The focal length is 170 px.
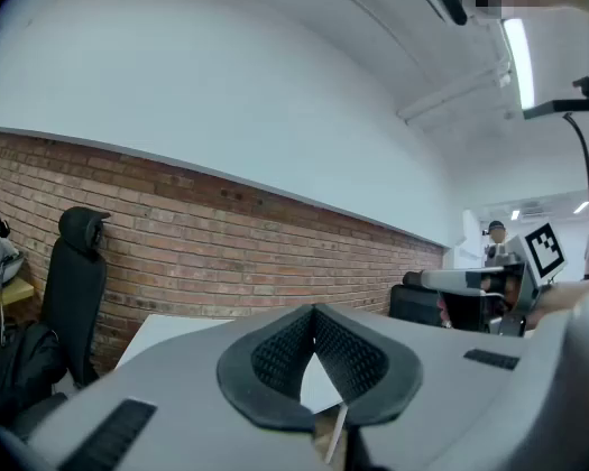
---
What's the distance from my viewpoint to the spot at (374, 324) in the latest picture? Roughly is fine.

8 cm.

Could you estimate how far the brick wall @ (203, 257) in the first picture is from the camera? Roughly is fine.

77 cm.

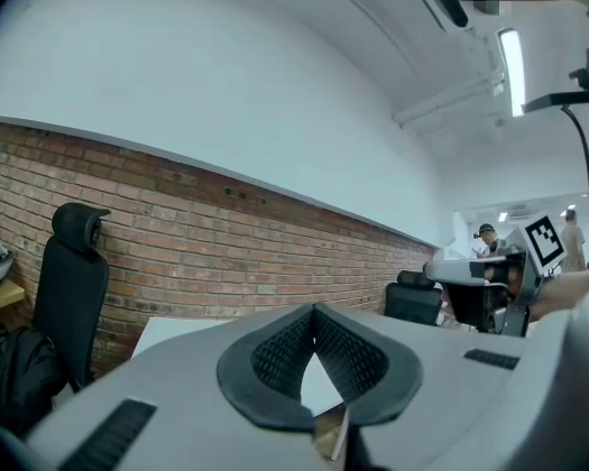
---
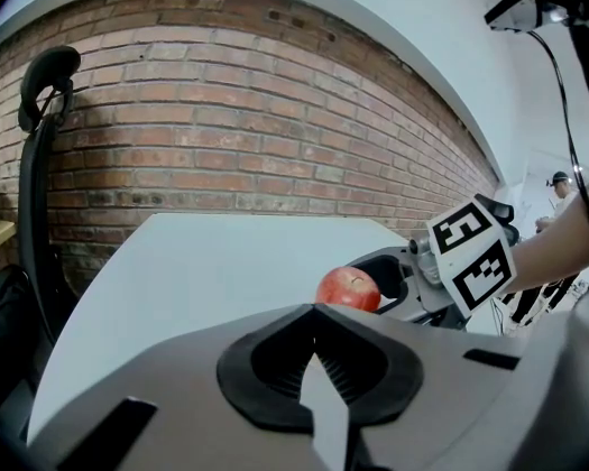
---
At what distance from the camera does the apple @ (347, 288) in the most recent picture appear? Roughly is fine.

17 cm.

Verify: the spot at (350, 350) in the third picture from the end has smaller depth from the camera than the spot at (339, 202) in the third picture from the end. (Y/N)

Y.

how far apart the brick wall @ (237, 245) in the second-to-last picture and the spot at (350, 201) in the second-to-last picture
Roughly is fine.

75 cm.

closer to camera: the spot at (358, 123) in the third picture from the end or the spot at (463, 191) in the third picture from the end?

The spot at (358, 123) in the third picture from the end.

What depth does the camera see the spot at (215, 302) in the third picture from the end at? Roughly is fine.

79 cm.

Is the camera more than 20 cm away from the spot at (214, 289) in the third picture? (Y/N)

Y.

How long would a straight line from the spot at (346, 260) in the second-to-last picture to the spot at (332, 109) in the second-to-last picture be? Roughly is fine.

112 cm.

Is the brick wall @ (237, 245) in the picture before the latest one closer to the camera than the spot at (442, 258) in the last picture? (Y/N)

N.

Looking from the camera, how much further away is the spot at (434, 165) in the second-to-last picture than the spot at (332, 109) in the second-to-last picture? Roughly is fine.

148 cm.

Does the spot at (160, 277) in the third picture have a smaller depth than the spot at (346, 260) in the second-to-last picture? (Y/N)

Y.

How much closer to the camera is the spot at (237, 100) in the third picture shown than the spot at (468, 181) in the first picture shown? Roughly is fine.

189 cm.

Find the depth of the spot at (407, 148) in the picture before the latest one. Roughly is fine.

172 cm.

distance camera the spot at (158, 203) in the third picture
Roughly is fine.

43 cm.

